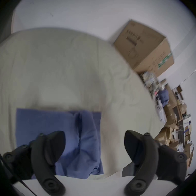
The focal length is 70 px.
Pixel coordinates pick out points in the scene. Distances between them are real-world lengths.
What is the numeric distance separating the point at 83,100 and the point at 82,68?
152mm

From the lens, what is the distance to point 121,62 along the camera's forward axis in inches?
22.40

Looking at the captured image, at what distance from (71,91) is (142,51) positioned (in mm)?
728

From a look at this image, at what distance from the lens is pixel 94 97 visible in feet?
0.838

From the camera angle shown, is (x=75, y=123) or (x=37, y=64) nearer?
(x=75, y=123)

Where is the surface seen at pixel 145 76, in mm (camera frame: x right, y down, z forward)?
(472, -214, 602)

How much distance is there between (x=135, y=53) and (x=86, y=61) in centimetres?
57.5

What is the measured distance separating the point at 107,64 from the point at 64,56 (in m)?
0.251

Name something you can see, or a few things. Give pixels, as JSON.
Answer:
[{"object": "blue short-sleeved shirt", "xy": [52, 123]}]

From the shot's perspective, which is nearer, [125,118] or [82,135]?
[82,135]

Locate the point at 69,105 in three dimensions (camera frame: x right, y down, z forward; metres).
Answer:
(-0.083, 0.022, 0.200)

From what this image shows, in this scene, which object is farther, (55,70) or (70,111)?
(55,70)

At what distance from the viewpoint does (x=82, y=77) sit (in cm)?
27.1

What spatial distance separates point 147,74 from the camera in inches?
23.63

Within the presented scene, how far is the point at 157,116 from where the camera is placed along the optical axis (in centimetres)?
48.7

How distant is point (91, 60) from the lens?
0.358m

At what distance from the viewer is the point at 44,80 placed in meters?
0.190

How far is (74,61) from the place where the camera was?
29.4 centimetres
